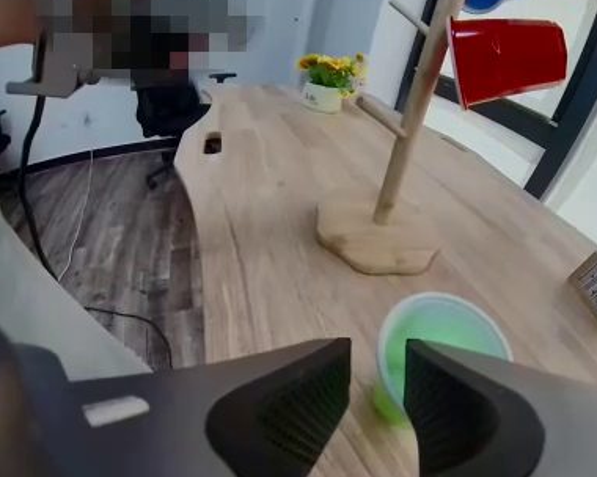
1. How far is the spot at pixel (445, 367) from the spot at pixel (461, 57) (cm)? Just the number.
17.4
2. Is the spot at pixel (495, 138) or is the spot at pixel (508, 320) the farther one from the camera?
spot at pixel (495, 138)
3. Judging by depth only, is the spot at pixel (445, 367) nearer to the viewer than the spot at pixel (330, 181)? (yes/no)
Yes
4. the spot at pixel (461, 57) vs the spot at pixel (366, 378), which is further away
spot at pixel (366, 378)
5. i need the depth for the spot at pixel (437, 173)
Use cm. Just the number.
41.6
